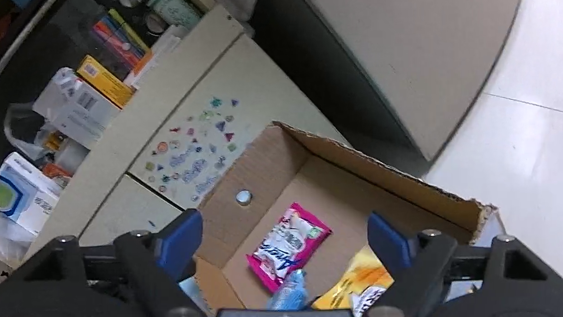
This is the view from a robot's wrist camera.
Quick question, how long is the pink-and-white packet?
3.4 inches

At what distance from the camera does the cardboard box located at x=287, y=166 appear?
16.2 inches

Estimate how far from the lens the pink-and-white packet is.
13.1 inches

